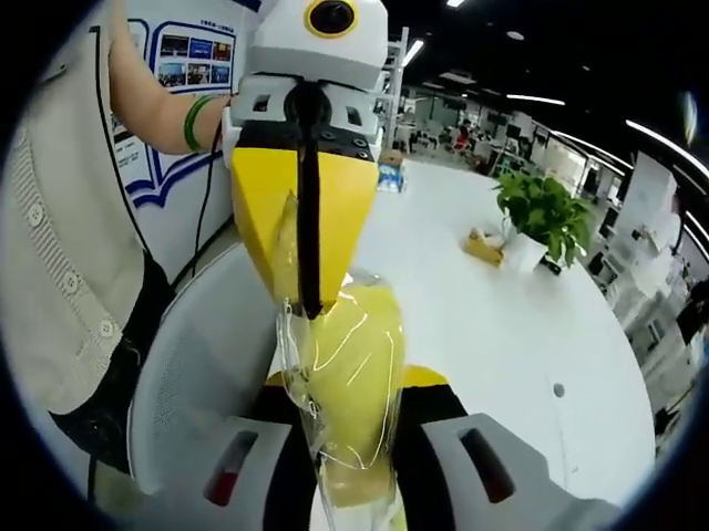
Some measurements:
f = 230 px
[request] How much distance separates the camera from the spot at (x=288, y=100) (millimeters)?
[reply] 90 millimeters from the camera.
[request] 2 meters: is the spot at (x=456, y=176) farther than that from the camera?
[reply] no
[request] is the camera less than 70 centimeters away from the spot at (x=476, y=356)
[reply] yes
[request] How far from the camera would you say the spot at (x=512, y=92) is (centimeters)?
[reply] Estimated at 338.1 centimeters.
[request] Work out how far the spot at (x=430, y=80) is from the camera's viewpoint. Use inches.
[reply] I'd say 165.2 inches.
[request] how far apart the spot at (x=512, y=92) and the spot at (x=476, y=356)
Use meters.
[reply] Looks like 6.085 meters.
